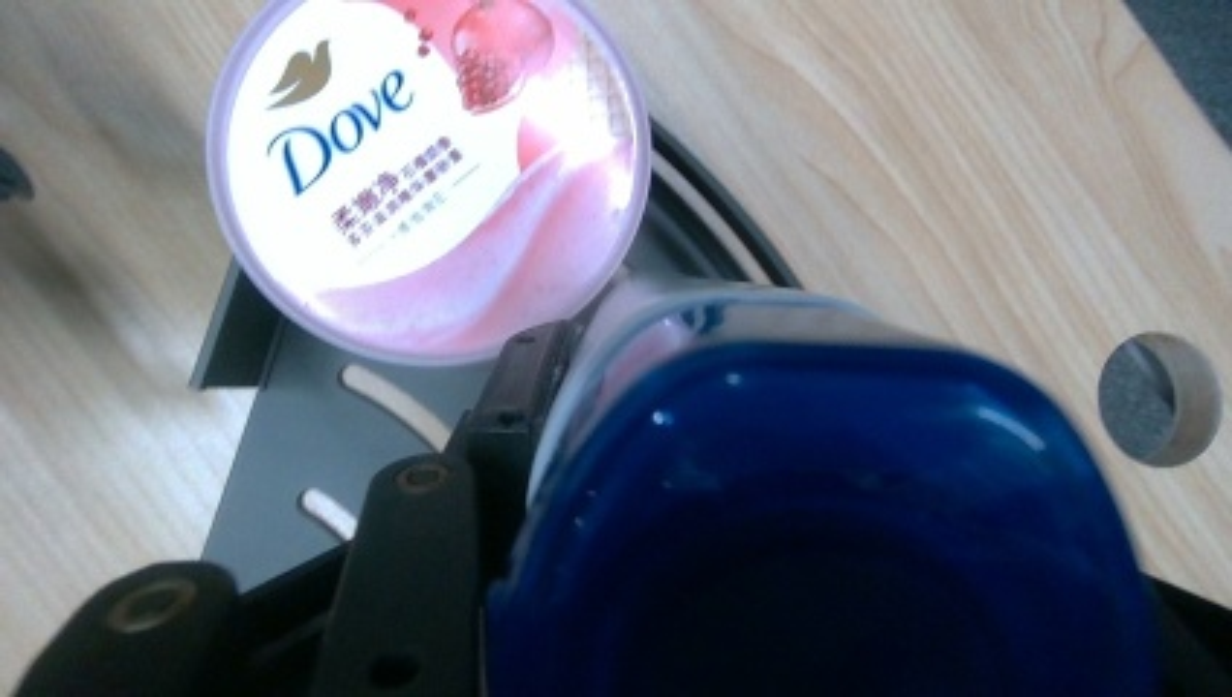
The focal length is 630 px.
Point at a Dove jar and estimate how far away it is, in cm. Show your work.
Position in the image: (428, 137)
Endpoints: (210, 182), (646, 182)
Apparent span = 646 − 210 = 436 px
Physical span ≈ 9.3 cm
Depth = focal length × physical span ÷ apparent span = 630 × 9.3 ÷ 436 = 13.4 cm
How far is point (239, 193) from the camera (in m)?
0.13
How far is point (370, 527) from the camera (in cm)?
6.6
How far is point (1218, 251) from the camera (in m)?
0.24
